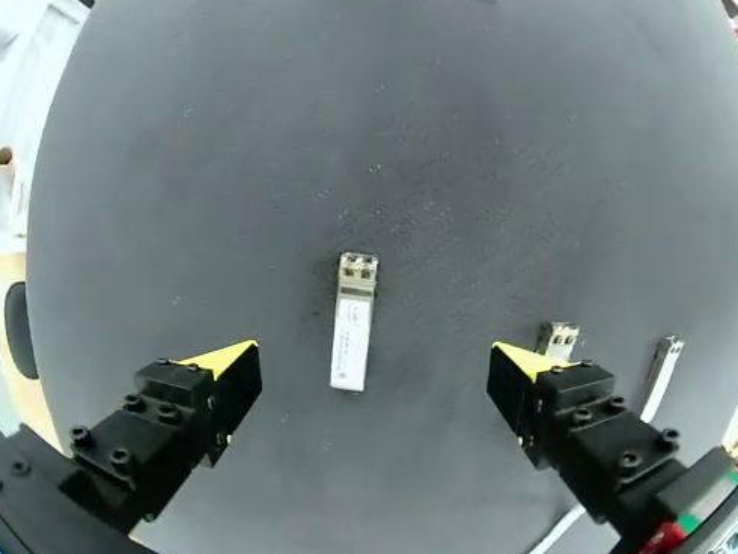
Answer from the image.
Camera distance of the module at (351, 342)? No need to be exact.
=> 5in from the camera.
